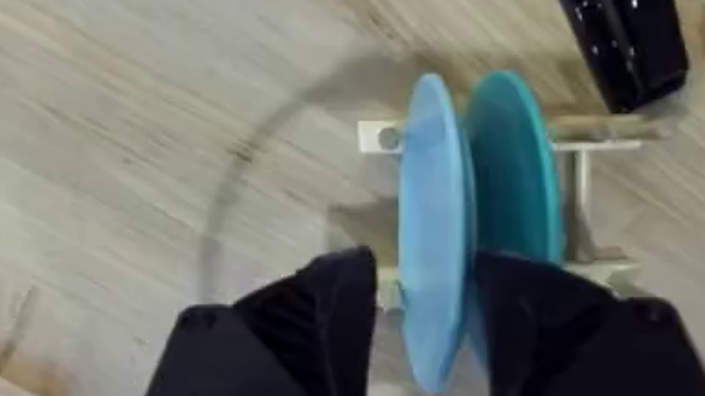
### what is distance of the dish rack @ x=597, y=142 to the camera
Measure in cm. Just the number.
28.6

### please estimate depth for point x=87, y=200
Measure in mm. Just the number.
318

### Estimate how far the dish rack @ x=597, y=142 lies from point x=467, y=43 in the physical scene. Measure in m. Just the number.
0.074

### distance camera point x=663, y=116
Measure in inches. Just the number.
11.8

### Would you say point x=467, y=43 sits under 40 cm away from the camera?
yes

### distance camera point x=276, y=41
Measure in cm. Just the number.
30.8

